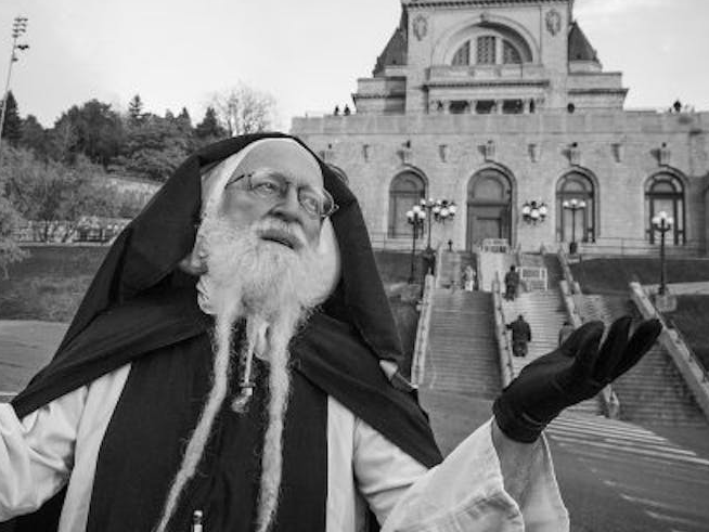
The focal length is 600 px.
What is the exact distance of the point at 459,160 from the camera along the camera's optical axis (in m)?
44.7

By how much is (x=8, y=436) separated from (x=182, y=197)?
1.18m

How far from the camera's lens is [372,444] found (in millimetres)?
2332

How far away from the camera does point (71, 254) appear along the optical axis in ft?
118

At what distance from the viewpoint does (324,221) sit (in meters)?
3.04

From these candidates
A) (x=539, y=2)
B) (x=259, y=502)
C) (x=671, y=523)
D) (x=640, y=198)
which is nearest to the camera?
(x=259, y=502)

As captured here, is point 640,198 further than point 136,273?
Yes

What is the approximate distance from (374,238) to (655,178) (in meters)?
20.0

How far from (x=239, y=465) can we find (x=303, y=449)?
24 centimetres

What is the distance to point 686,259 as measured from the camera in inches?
1382

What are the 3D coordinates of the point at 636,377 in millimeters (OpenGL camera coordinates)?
(9154, -3628, -20401)

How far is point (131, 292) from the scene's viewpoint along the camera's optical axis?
2.49 metres

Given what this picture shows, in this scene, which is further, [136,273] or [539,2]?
[539,2]

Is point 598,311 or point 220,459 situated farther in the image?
point 598,311

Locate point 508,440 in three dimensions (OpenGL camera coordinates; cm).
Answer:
(44, -50, -177)

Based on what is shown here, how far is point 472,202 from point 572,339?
44.0m

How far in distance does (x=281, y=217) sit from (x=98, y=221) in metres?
50.1

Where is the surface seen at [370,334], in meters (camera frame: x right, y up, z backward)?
(0.06, -0.29, -2.61)

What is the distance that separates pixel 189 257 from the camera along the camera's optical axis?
8.80 feet

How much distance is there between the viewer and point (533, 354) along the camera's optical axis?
2219 cm

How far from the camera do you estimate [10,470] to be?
189 cm

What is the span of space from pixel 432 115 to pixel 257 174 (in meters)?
45.2

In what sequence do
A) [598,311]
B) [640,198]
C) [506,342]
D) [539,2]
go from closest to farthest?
[506,342]
[598,311]
[640,198]
[539,2]
